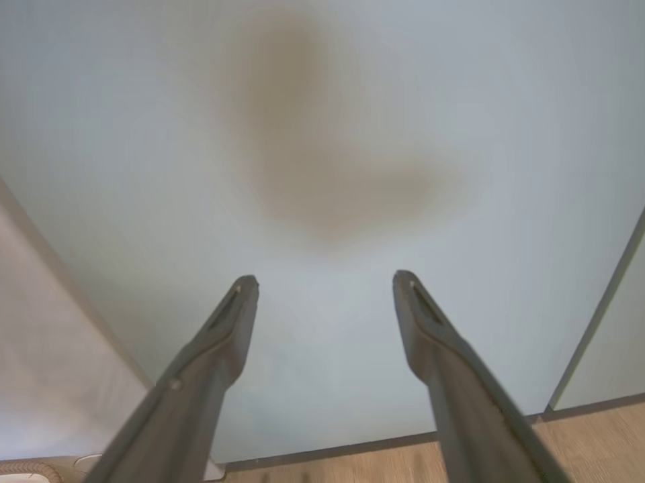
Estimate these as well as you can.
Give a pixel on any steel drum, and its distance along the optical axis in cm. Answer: No steel drum in view
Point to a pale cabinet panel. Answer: (369,168)
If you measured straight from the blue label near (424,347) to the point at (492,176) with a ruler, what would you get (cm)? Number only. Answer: Can't see any blue label
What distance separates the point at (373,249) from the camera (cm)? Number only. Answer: 22.7
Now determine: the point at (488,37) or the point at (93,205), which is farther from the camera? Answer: point at (93,205)
